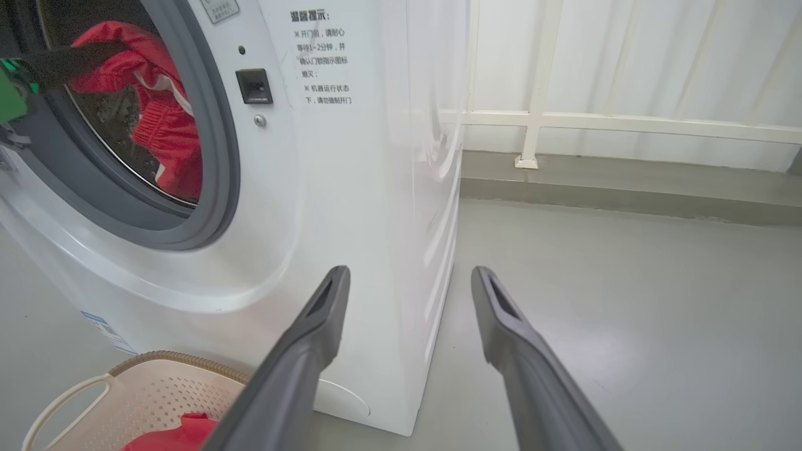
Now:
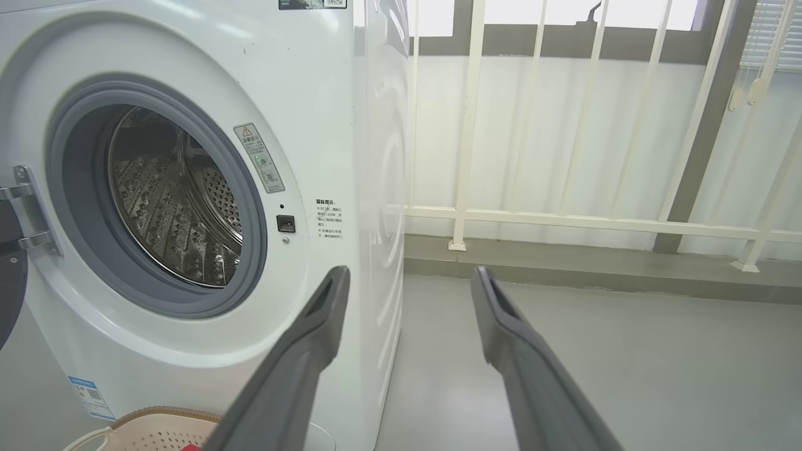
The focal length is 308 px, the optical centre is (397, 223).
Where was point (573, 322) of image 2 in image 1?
[681, 261]
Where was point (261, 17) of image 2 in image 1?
out of view
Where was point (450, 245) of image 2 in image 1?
[517, 162]
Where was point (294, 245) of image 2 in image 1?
[274, 129]
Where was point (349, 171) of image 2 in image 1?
out of view
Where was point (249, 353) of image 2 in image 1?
[247, 298]
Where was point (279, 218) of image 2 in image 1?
[242, 76]
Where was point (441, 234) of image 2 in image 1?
[506, 150]
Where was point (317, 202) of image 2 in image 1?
[293, 18]
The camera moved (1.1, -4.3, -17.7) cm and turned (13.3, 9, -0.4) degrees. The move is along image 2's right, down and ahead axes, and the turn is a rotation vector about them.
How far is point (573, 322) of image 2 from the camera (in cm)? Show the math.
Match in image 1: (681, 261)
Lens distortion: too large to triangulate
Depth by eye ≈ 91.8 cm
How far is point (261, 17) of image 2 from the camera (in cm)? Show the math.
Match in image 1: out of view, so can't triangulate
Depth by eye ≈ 28.4 cm
